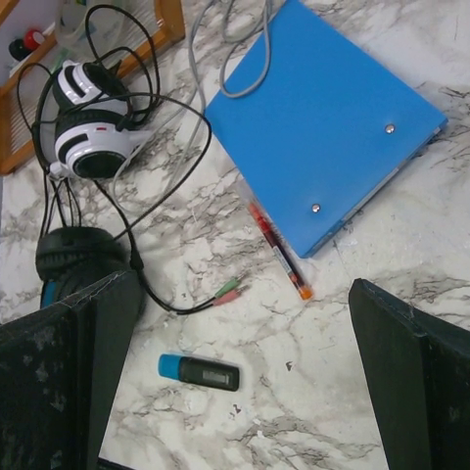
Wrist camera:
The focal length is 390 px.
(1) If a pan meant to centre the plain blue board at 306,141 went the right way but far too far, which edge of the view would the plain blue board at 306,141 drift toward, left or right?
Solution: Left
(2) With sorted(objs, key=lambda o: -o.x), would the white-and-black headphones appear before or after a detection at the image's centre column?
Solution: After
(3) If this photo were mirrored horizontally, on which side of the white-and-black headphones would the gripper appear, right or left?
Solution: Left
